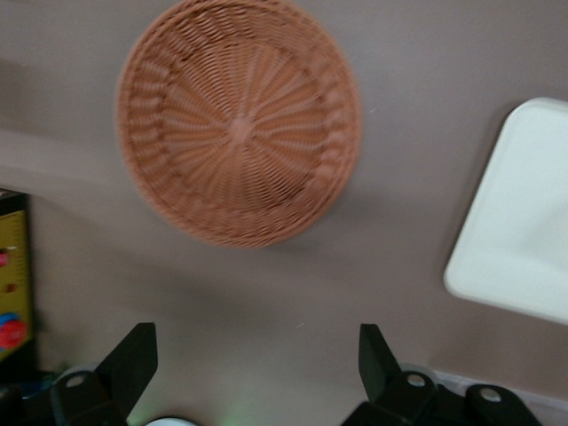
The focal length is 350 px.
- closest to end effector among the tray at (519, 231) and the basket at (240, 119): The basket
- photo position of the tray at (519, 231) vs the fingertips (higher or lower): Higher
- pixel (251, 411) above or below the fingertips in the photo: Below
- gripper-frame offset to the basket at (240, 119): 45 mm to the left; 130 mm up; 302 mm forward
